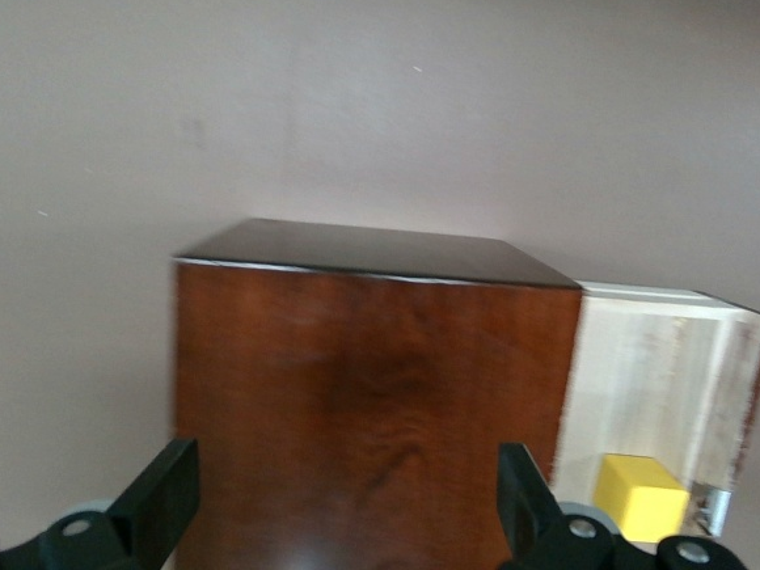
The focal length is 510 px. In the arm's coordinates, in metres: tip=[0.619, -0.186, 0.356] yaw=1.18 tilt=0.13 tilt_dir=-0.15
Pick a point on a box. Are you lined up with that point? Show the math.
Box: pixel (378, 385)
Spot straight below the gripper: (356, 309)
Gap right in the picture ≈ 0.012 m
Gap up in the picture ≈ -0.051 m
Picture right, in the arm's axes = (cos(yaw), sin(yaw)) = (cos(1.18), sin(1.18)) = (0.381, 0.925)
Picture up, in the arm's axes = (-sin(yaw), cos(yaw)) = (-0.925, 0.381)
Move = gap right × picture right + gap up × picture up = 0.012 × (0.381, 0.925) + (-0.051) × (-0.925, 0.381) = (0.052, -0.008) m
Goal = tip + move = (0.619, -0.186) + (0.052, -0.008) = (0.671, -0.194) m
Distance to move = √(0.052² + (-0.008)²) = 0.053 m
Lined up (within 0.02 m)? 0.053 ≥ 0.02, so no
